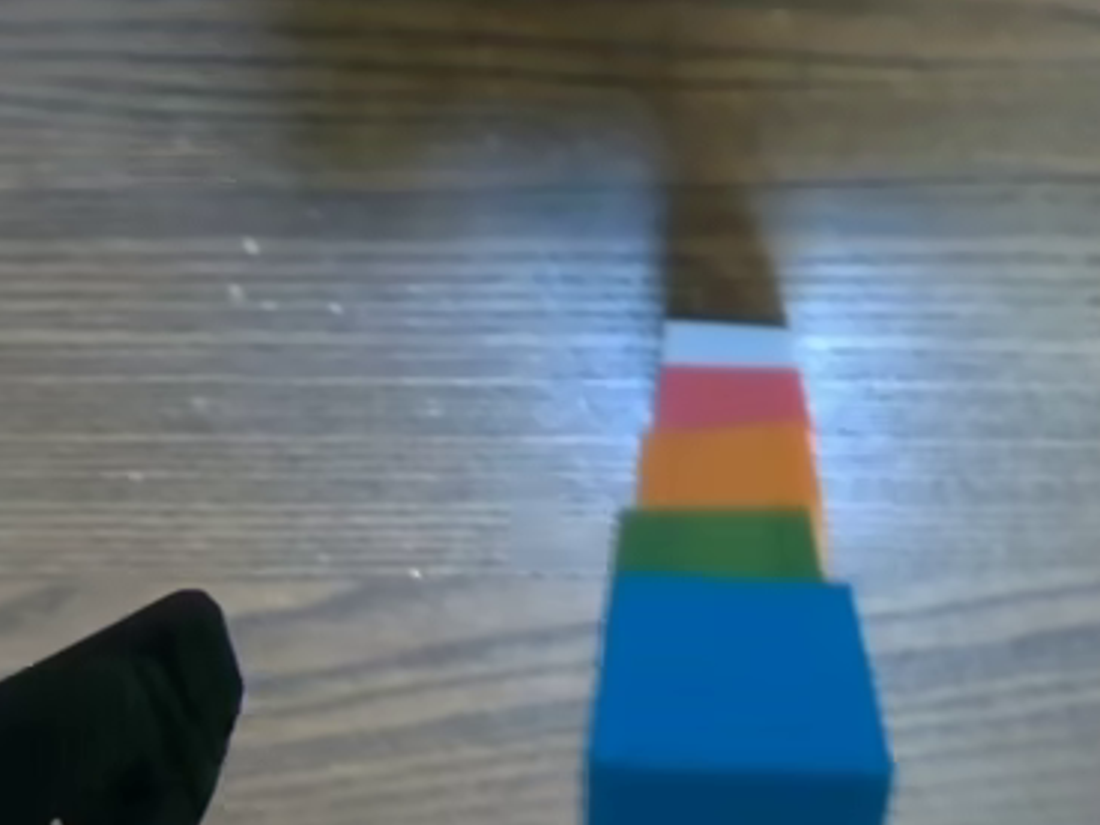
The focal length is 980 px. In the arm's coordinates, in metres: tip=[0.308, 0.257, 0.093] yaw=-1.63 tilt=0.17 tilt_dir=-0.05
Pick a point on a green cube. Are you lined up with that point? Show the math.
Green cube: pixel (745, 542)
Where the gripper would land: (701, 612)
Offset right in the picture ≈ 0.005 m
Offset up in the picture ≈ 0.001 m
Picture right, in the arm's axes = (cos(yaw), sin(yaw)) = (cos(-1.63), sin(-1.63)) = (-0.059, -0.998)
Picture up, in the arm's axes = (-sin(yaw), cos(yaw)) = (0.998, -0.059)
Move = offset right · picture right + offset up · picture up = 0.005 · (-0.059, -0.998) + 0.001 · (0.998, -0.059) = (0.001, -0.005) m
Target = tip + move = (0.308, 0.257) + (0.001, -0.005) = (0.309, 0.252) m
Length of the move = √(0.001² + (-0.005)²) = 0.005 m
Lined up (within 0.02 m)? 0.005 < 0.02, so yes
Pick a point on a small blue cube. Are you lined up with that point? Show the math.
Small blue cube: pixel (745, 647)
Where the gripper would land: (701, 612)
Offset right in the picture ≈ 0.004 m
Offset up in the picture ≈ -0.001 m
Picture right, in the arm's axes = (cos(yaw), sin(yaw)) = (cos(-1.63), sin(-1.63)) = (-0.059, -0.998)
Picture up, in the arm's axes = (-sin(yaw), cos(yaw)) = (0.998, -0.059)
Move = offset right · picture right + offset up · picture up = 0.004 · (-0.059, -0.998) + (-0.001) · (0.998, -0.059) = (-0.001, -0.004) m
Target = tip + move = (0.308, 0.257) + (-0.001, -0.004) = (0.307, 0.253) m
Length of the move = √((-0.001)² + (-0.004)²) = 0.004 m
Lined up (within 0.02 m)? 0.004 < 0.02, so yes
